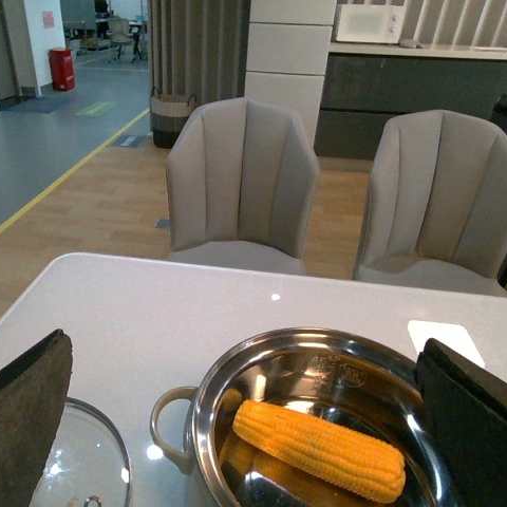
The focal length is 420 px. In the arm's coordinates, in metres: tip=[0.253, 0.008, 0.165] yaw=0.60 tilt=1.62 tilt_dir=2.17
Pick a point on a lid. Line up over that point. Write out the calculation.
Lid: at (83, 465)
Where the gripper would land: below the picture
Error right in the picture: about -0.129 m
Error up in the picture: about 0.224 m
Picture right, in the arm's axes = (cos(yaw), sin(yaw)) = (cos(0.60), sin(0.60)) = (0.825, 0.565)
Picture up, in the arm's axes = (-sin(yaw), cos(yaw)) = (-0.565, 0.825)
Move = error right * picture right + error up * picture up = -0.129 * (0.825, 0.565) + 0.224 * (-0.565, 0.825) = (-0.233, 0.112) m
Target = tip + move = (0.253, 0.008) + (-0.233, 0.112) = (0.020, 0.120) m
Length of the move = sqrt((-0.233)^2 + 0.112^2) = 0.259 m
Lined up to begin with (within 0.02 m)? 0.259 >= 0.02, so no
